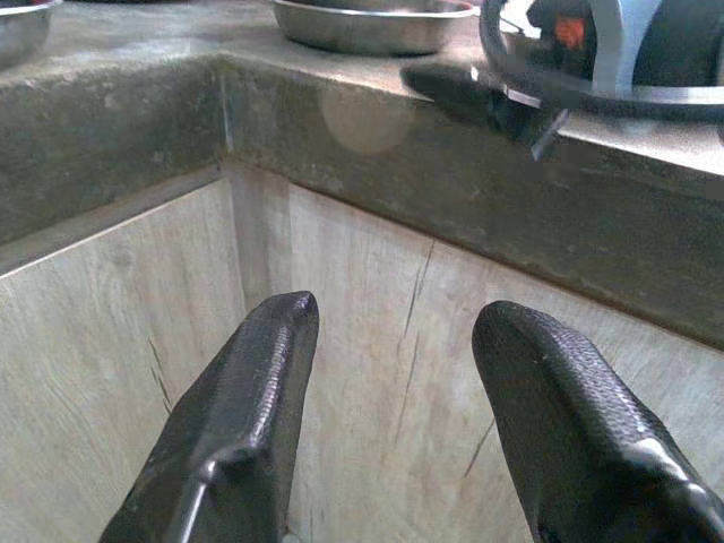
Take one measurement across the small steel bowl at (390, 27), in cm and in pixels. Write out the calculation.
True size ≈ 13.2 cm
Edges: (281, 27), (454, 27)
Apparent size = 454 - 281 = 173 px
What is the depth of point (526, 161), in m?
0.234
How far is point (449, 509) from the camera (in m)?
0.479
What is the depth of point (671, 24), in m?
0.234
